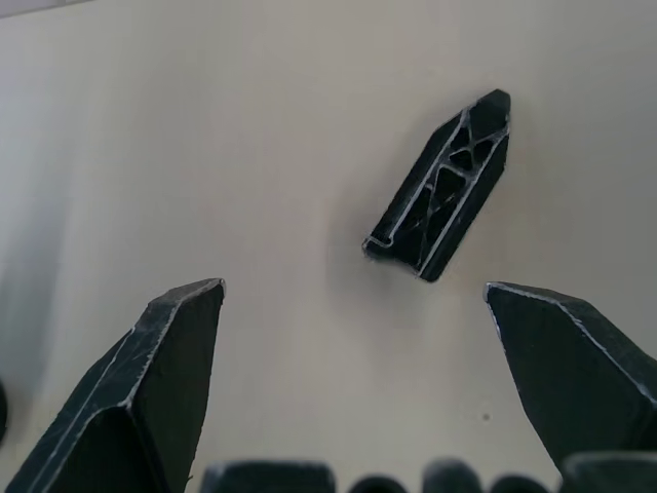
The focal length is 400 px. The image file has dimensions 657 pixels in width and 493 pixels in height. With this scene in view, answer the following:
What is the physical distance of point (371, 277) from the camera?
14.8cm

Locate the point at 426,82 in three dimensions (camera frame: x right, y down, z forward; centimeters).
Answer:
(3.7, -6.2, 15.0)

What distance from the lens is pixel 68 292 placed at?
0.19m

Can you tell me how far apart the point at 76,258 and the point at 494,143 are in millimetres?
192

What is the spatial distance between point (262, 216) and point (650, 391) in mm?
135

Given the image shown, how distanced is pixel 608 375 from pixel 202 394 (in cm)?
7.5

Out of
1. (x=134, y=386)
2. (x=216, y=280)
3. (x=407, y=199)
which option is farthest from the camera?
(x=407, y=199)

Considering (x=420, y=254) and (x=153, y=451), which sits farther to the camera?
(x=420, y=254)

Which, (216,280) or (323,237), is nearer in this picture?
(216,280)

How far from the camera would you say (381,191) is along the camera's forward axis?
15.1cm

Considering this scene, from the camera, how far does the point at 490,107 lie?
0.457ft

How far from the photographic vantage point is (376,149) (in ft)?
0.50

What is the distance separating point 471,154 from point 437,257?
0.04 metres

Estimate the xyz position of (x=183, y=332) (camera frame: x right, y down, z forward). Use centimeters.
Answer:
(-2.7, 1.6, 7.4)

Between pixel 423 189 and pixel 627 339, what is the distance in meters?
0.08

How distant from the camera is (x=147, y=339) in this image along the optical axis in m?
0.07

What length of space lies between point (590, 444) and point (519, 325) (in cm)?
2.7

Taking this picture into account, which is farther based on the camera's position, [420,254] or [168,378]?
[420,254]

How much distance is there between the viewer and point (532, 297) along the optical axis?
0.08 meters

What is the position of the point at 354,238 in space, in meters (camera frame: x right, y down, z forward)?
(0.010, -0.003, 0.152)

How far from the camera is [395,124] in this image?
0.499 feet

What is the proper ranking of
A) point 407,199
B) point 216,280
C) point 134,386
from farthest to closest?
point 407,199 → point 216,280 → point 134,386

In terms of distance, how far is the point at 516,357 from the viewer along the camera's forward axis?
9.1 cm
